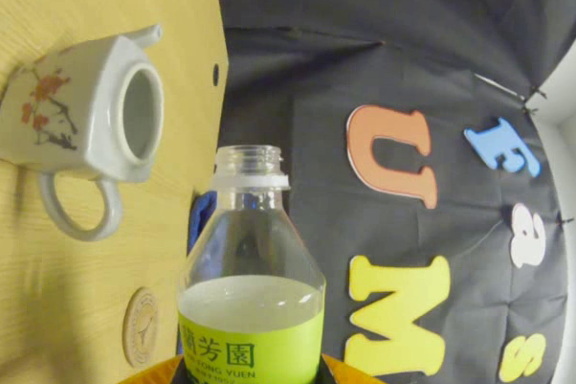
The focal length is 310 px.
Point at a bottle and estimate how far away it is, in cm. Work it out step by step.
Position in the image: (254, 280)
Edge pixels: (179, 310), (323, 316)
Apparent size = sqrt((323 - 179)^2 + (316 - 310)^2) = 144 px
Real size: about 5.3 cm
Distance from the camera = focal length * real size / apparent size = 310 * 5.3 / 144 = 11.4 cm
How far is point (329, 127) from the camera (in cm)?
78.1
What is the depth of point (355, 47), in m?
0.872
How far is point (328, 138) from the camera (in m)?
0.773
